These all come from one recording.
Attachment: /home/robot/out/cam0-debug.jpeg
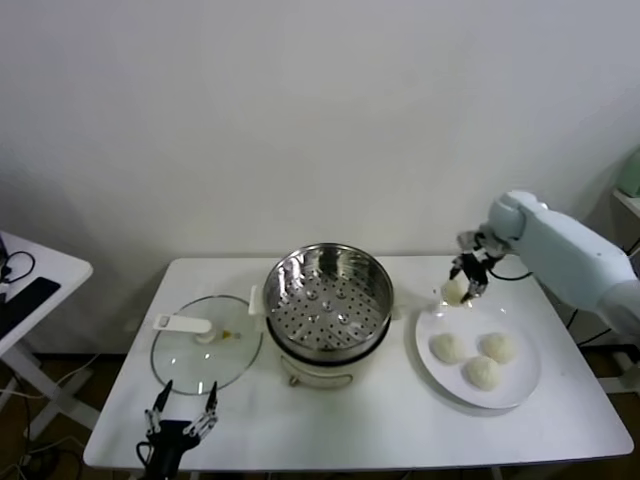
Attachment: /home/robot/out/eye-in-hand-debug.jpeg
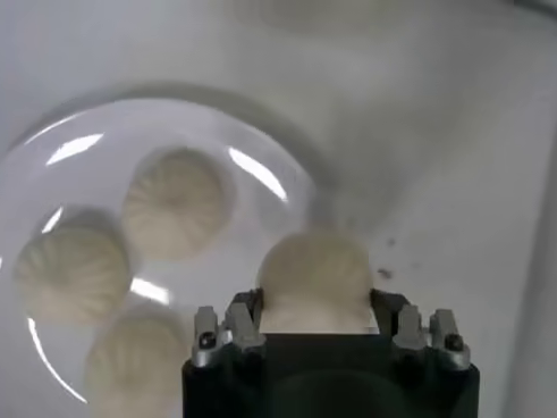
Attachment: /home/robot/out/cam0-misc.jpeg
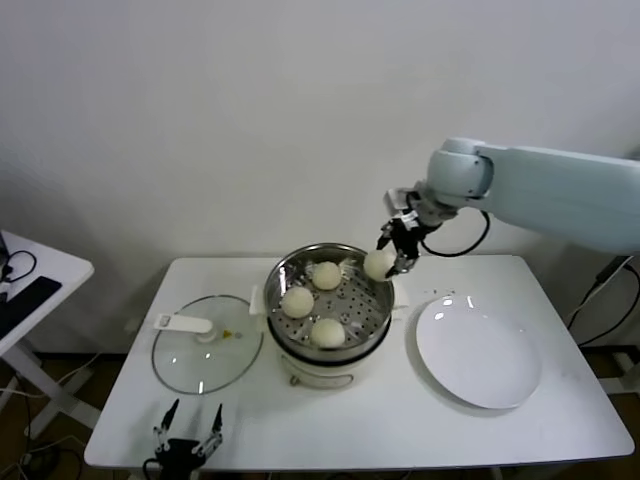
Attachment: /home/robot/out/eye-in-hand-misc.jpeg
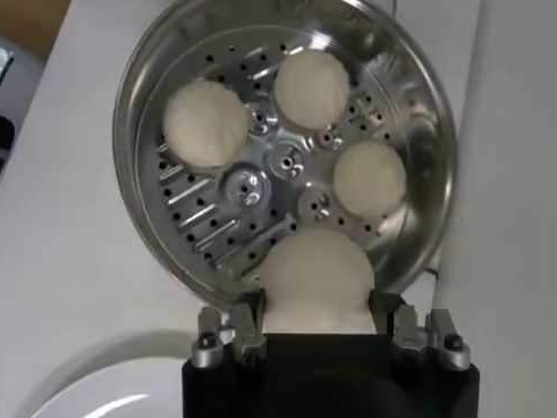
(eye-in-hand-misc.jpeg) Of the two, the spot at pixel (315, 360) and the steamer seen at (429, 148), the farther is the steamer seen at (429, 148).
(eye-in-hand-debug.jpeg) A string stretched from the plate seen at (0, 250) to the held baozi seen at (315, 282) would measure 10.9 inches.
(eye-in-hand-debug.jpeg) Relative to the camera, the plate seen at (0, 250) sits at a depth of 12.8 inches.
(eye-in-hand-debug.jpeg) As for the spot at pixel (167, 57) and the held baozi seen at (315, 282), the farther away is the spot at pixel (167, 57).
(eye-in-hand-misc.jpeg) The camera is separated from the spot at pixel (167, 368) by 17.2 inches.
